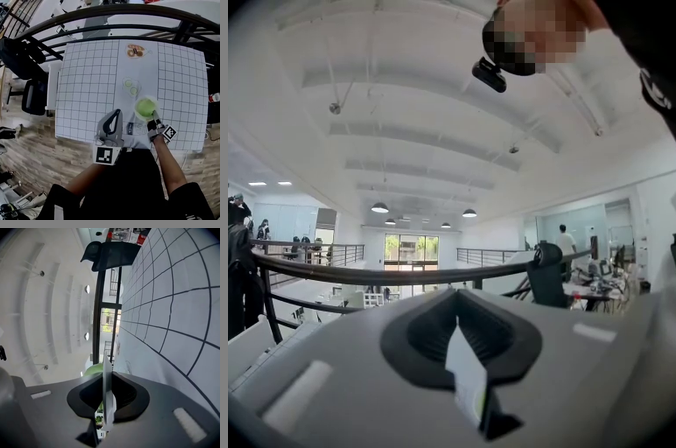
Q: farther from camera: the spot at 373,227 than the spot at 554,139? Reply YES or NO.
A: YES.
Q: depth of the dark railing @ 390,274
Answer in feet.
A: Roughly 2.1ft.
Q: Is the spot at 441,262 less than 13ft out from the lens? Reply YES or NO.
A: NO.
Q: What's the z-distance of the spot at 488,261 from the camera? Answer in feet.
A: Roughly 17.0ft.
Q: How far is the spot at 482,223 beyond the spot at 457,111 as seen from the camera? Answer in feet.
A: Roughly 12.0ft.
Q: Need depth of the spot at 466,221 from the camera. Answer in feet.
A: Roughly 21.2ft.
